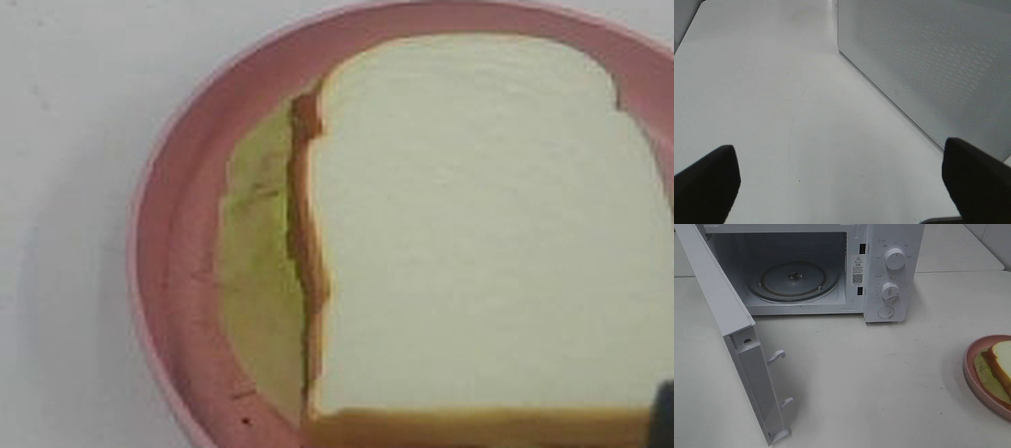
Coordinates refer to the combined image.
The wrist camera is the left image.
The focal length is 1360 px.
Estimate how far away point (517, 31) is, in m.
0.458
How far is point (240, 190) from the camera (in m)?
0.426
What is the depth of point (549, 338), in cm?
35.7
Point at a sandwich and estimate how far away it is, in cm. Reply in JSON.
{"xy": [501, 242], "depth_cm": 37.5}
